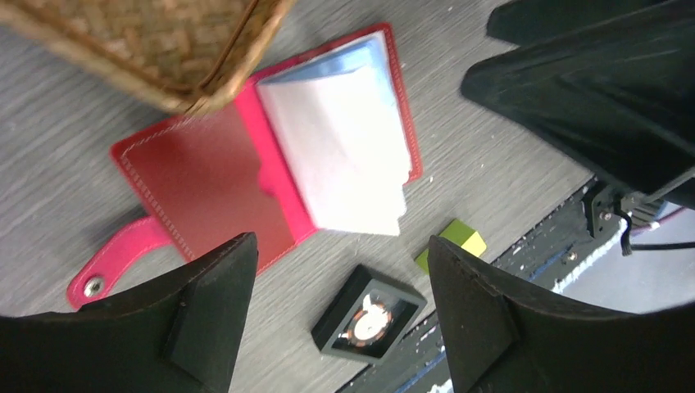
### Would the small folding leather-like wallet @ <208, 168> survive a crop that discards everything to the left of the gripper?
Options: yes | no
no

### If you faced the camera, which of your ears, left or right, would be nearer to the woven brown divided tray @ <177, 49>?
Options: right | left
right

